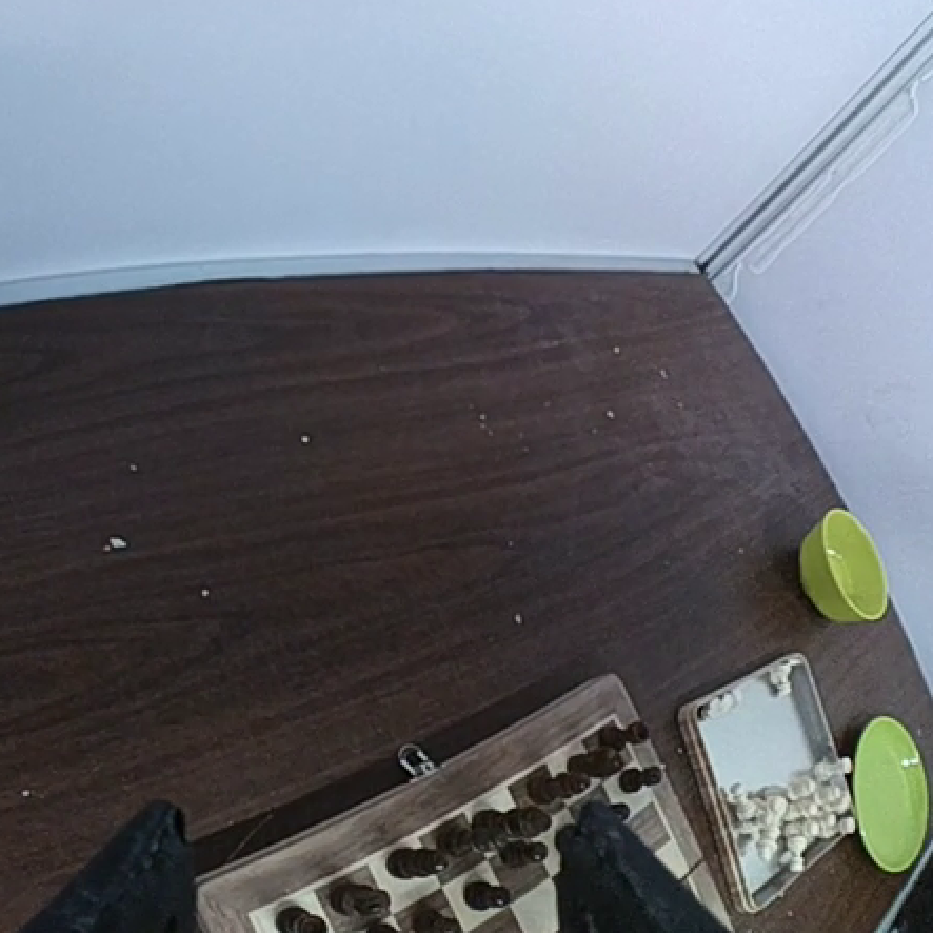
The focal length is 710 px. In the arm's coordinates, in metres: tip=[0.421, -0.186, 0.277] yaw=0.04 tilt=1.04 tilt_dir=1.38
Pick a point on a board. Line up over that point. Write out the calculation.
Board: at (241, 900)
Going straight down, the gripper lands at: (175, 859)
Gap right in the picture ≈ 0.028 m
Gap up in the picture ≈ -0.017 m
Picture right, in the arm's axes = (cos(yaw), sin(yaw)) = (cos(0.04), sin(0.04)) = (0.999, 0.040)
Picture up, in the arm's axes = (-sin(yaw), cos(yaw)) = (-0.040, 0.999)
Move = gap right × picture right + gap up × picture up = 0.028 × (0.999, 0.040) + (-0.017) × (-0.040, 0.999) = (0.029, -0.016) m
Target = tip + move = (0.421, -0.186) + (0.029, -0.016) = (0.450, -0.202) m
Length of the move = √(0.029² + (-0.016)²) = 0.033 m
Lined up to begin with (within 0.02 m)? 0.033 ≥ 0.02, so no
